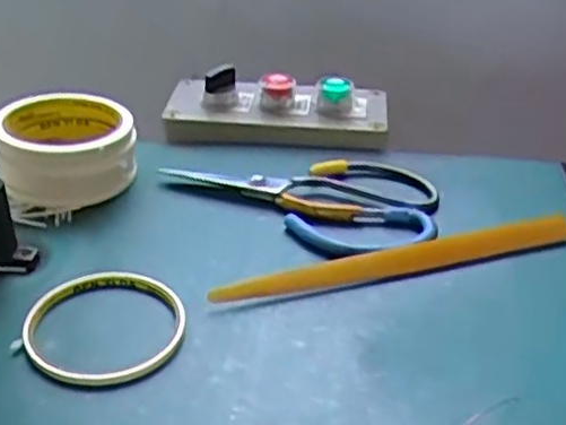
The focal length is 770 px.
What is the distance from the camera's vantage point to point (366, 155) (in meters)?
0.57

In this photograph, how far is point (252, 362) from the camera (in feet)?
1.31

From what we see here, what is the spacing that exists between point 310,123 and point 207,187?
11.7 centimetres

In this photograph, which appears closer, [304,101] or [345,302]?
[345,302]

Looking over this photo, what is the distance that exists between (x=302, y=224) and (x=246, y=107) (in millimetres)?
151

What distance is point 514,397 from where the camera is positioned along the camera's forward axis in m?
0.38

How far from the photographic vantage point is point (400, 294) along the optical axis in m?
0.44

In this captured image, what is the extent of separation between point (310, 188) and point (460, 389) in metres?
0.20

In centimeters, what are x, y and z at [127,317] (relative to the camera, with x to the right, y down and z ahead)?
(-8.6, 5.7, 42.2)

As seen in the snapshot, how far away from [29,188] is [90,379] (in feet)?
0.56

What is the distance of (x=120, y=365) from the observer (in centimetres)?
38.9

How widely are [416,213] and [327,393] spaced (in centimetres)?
17.3

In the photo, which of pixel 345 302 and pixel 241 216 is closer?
pixel 345 302

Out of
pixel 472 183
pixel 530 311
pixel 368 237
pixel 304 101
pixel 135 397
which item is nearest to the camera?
pixel 135 397

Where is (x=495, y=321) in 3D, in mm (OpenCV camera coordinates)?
(118, 60, 433)

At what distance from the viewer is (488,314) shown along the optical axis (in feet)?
1.44

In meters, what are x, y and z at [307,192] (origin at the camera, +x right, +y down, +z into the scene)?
(0.017, -0.014, 0.540)

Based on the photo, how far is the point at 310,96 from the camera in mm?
611

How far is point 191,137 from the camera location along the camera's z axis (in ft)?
1.96

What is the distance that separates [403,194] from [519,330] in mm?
140

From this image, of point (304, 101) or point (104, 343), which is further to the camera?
point (304, 101)

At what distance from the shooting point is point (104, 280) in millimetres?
444

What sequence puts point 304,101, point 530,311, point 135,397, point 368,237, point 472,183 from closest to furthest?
point 135,397 → point 530,311 → point 368,237 → point 472,183 → point 304,101
